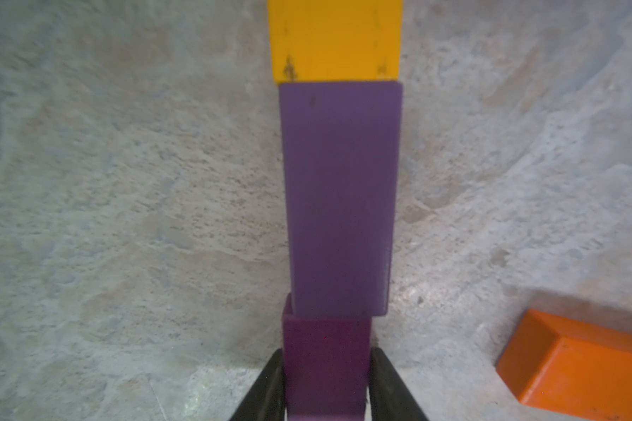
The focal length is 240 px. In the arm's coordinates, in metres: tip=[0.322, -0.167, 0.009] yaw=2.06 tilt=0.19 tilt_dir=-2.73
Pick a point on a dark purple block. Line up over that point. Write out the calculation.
Dark purple block: pixel (327, 340)
Where the gripper would land: (329, 356)
Offset right in the picture ≈ -0.001 m
Offset up in the picture ≈ 0.020 m
Picture right, in the arm's axes = (cos(yaw), sin(yaw)) = (cos(2.06), sin(2.06)) = (-0.470, 0.883)
Picture up, in the arm's axes = (-sin(yaw), cos(yaw)) = (-0.883, -0.470)
Move = offset right × picture right + offset up × picture up = -0.001 × (-0.470, 0.883) + 0.020 × (-0.883, -0.470) = (-0.017, -0.010) m
Target = tip + move = (0.322, -0.167) + (-0.017, -0.010) = (0.305, -0.177) m
Distance to move = √((-0.017)² + (-0.010)²) = 0.01972 m
Lined up already (within 0.02 m)? 0.01972 < 0.02, so yes
